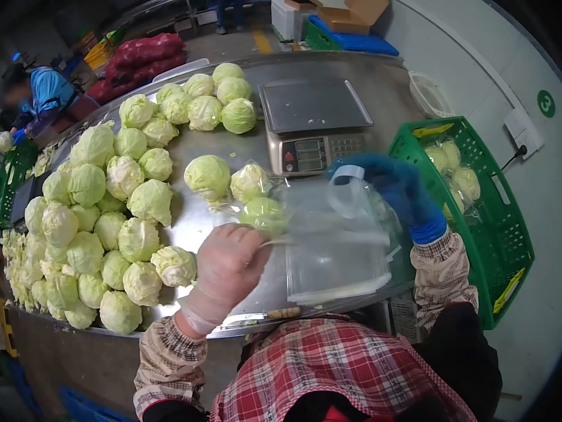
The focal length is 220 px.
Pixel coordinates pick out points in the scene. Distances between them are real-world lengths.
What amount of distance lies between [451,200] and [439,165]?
10.31 inches

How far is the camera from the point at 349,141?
633mm

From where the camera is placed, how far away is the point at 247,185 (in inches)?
21.43

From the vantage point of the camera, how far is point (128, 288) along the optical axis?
0.43 meters

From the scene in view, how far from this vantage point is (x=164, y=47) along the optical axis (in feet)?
4.71

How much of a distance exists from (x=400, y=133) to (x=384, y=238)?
311mm

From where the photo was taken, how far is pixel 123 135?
19.89 inches

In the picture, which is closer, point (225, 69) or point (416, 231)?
point (416, 231)

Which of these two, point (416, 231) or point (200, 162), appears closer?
point (416, 231)

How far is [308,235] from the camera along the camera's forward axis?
585 mm

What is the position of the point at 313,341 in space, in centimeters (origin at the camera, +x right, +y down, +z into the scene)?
(5.1, 19.1, 27.4)

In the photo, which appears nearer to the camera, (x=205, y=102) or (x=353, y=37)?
(x=205, y=102)

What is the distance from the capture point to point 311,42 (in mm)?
1215

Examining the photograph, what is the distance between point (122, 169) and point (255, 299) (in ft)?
1.71

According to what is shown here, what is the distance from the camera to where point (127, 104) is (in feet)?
1.68

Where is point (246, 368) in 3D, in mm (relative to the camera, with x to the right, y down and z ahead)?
(-46, 232, 253)

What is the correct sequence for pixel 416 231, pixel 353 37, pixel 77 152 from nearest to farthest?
pixel 416 231 → pixel 77 152 → pixel 353 37

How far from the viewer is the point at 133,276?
1.412 ft

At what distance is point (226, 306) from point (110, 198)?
581mm

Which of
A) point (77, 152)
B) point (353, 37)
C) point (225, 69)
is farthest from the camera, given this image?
point (353, 37)

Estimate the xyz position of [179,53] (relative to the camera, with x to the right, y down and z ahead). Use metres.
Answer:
(-1.062, -1.733, 1.699)

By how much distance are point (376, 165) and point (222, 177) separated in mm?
433

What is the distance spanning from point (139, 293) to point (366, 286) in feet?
2.00
